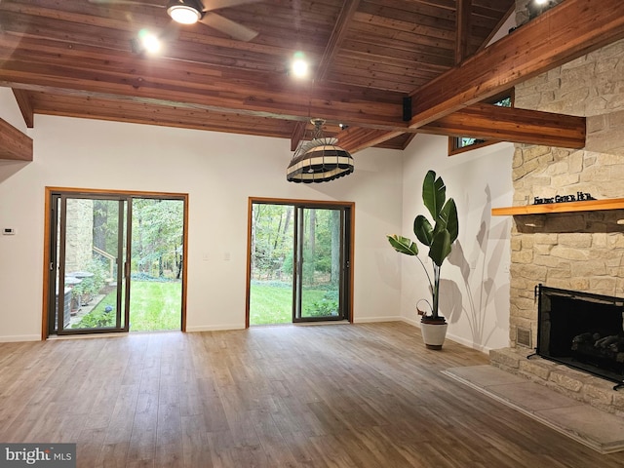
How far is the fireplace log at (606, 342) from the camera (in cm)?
398.2
